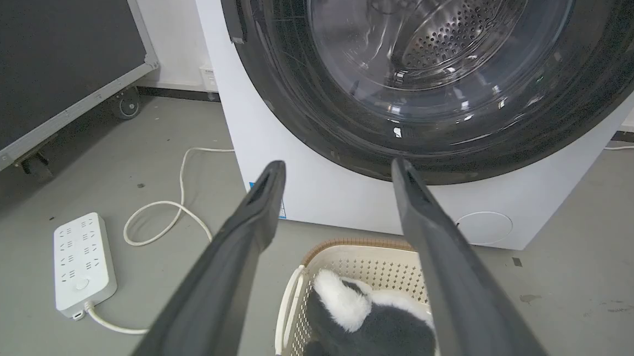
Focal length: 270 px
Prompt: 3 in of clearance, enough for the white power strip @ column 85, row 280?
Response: No

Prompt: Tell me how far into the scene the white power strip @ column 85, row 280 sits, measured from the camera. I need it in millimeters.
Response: Approximately 500 mm

